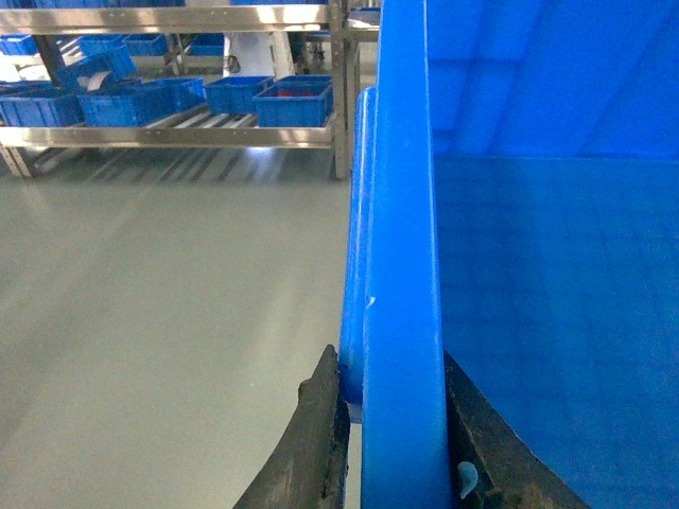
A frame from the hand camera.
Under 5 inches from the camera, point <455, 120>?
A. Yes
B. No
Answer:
B
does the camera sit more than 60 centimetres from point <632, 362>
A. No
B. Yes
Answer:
A
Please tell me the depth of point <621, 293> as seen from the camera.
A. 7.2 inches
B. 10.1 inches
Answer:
B
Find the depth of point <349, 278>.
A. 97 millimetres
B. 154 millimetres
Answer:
A
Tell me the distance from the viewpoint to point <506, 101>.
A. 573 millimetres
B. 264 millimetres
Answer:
B
